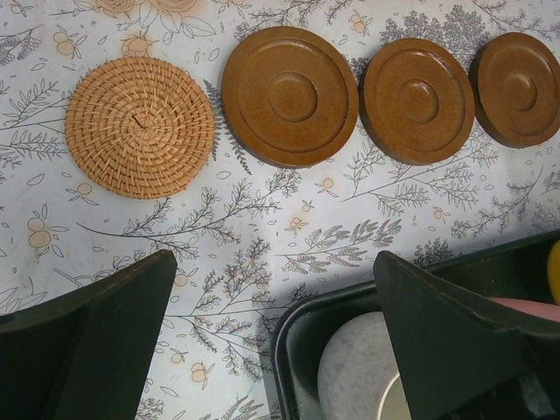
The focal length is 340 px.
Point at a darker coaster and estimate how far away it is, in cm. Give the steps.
Pixel: (416, 100)
Endpoints: (416, 38), (416, 164)
Span in the image = 164 - 38 = 126 px
Physical span ~ 10.9 cm
Depth = focal length * physical span / span in the image = 340 * 10.9 / 126 = 29.4 cm
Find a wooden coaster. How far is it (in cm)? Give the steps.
Pixel: (290, 92)
Endpoints: (289, 27), (289, 166)
Span in the image = 166 - 27 = 139 px
Physical span ~ 10.8 cm
Depth = focal length * physical span / span in the image = 340 * 10.8 / 139 = 26.4 cm
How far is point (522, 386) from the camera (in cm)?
6.0
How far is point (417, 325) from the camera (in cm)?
10.4
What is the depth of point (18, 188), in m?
0.217
